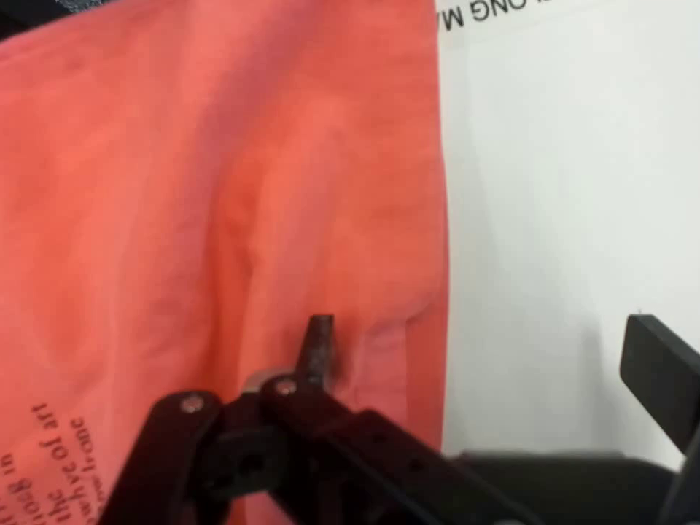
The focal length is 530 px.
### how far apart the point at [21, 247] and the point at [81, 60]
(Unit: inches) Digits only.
2.4

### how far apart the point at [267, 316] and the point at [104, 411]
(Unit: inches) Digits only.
2.6

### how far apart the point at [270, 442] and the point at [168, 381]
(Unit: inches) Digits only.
2.4

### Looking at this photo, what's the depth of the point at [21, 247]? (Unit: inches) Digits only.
6.9

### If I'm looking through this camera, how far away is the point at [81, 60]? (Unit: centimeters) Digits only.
17.1

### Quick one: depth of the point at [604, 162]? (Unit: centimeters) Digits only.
18.0

